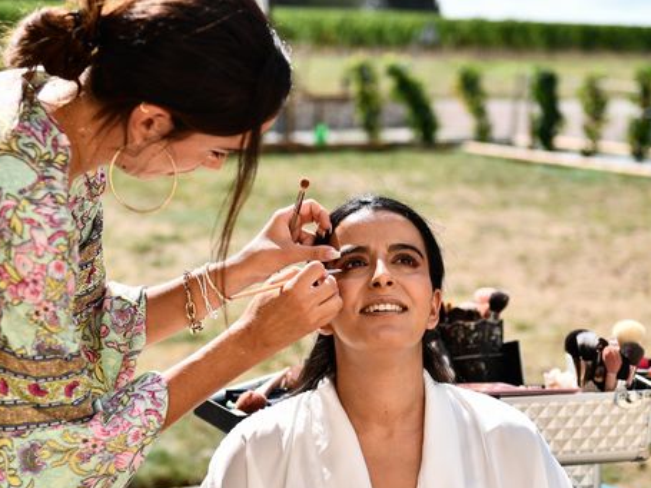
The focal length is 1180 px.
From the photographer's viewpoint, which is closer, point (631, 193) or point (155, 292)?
point (155, 292)

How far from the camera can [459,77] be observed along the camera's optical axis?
18365mm

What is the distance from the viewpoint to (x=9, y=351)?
1.85 metres

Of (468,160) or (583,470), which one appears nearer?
(583,470)

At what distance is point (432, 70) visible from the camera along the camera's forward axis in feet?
125

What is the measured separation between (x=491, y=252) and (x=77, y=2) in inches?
331

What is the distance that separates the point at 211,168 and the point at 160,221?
9321 mm

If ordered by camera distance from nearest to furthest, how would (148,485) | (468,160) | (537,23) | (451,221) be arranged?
(148,485) → (451,221) → (468,160) → (537,23)

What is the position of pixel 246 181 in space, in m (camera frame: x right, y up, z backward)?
(-0.13, 0.10, -1.93)

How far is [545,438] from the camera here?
284 cm

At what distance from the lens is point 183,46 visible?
1.81 m

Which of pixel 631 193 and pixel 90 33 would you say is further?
pixel 631 193

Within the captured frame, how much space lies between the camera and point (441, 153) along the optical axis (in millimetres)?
17366

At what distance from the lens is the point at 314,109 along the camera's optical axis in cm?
2092

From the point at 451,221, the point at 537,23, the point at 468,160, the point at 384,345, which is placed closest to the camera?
the point at 384,345

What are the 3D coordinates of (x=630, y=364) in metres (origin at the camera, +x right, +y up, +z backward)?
(0.74, -0.29, -2.90)

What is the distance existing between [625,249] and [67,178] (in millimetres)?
8800

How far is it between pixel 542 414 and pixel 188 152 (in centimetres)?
126

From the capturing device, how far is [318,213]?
8.38 ft

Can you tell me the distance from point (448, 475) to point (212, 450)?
9.59 ft

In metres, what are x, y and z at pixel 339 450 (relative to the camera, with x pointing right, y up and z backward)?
(0.03, -0.42, -2.44)

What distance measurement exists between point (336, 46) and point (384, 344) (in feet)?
138

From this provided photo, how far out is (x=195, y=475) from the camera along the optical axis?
4.81 meters
